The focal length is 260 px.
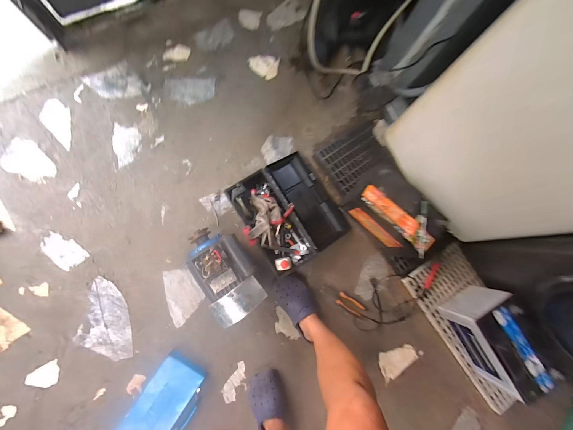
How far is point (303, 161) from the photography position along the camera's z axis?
3.454 feet

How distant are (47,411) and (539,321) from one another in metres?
1.67

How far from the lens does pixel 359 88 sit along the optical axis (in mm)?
1103

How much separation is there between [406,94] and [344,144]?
0.32 m

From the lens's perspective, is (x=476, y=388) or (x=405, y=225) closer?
(x=405, y=225)

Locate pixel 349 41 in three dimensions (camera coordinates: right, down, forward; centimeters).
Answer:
(25.4, -69.7, 105.3)

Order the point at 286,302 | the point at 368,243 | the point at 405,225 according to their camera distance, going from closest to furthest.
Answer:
the point at 405,225 < the point at 286,302 < the point at 368,243

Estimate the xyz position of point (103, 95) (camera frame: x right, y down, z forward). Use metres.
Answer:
(-0.716, -0.467, 1.023)

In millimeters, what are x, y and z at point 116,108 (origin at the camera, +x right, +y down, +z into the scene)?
(-662, -417, 1021)

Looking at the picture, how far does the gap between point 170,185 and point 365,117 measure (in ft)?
2.75

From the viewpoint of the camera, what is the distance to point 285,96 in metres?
1.11

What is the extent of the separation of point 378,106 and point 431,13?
1.051 ft

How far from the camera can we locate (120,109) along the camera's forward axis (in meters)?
1.02

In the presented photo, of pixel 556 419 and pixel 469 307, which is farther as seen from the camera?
pixel 556 419

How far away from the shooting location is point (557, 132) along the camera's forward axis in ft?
1.62

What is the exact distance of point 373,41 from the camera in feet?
3.45

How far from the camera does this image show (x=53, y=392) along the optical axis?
2.990 ft

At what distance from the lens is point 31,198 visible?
0.95 metres

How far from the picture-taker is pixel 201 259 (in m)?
0.81

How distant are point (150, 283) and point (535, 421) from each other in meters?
1.58

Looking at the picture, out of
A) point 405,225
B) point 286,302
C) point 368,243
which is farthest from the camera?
point 368,243

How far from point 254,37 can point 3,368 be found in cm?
154.9
